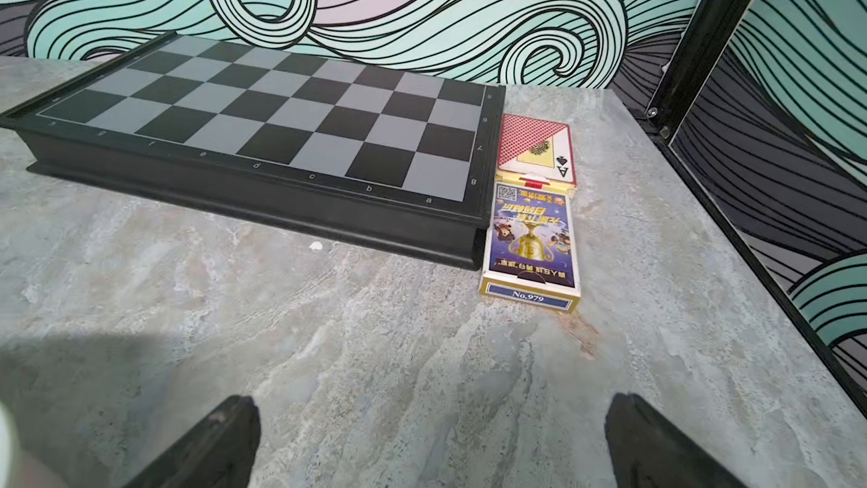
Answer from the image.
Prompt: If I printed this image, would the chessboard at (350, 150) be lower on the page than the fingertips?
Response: No.

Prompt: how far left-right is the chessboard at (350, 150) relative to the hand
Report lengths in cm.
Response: Estimate: 5.7 cm left.

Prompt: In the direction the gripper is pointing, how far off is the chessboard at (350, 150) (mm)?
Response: About 192 mm.

